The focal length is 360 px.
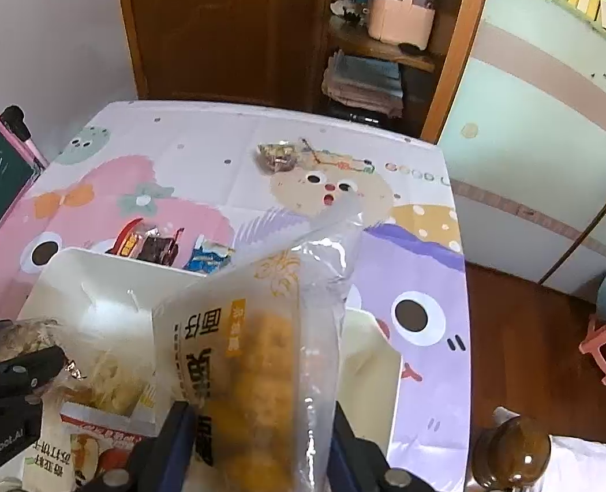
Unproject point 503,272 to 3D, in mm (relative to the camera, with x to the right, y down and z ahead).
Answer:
(868, 70, 1350)

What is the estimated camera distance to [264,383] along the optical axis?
9.5 cm

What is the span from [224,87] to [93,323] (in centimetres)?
149.5

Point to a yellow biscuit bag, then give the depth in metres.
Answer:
(254,377), 0.097 metres

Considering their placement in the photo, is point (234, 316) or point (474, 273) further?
point (474, 273)

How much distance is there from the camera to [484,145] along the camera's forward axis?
0.947 metres

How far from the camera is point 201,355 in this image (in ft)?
0.364

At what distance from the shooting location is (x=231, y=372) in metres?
0.102

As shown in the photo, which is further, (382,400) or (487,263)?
(487,263)

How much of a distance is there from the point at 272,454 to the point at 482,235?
1.334m

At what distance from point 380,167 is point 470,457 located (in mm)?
480

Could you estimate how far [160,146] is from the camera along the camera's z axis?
522 millimetres

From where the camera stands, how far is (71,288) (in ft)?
0.960

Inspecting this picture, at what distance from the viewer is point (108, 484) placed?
0.193ft

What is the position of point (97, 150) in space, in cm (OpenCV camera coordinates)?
(-33.6, -17.9, 51.4)

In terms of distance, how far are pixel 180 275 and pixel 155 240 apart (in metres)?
0.123

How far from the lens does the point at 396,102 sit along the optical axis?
1162mm

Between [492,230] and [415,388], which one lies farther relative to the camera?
[492,230]
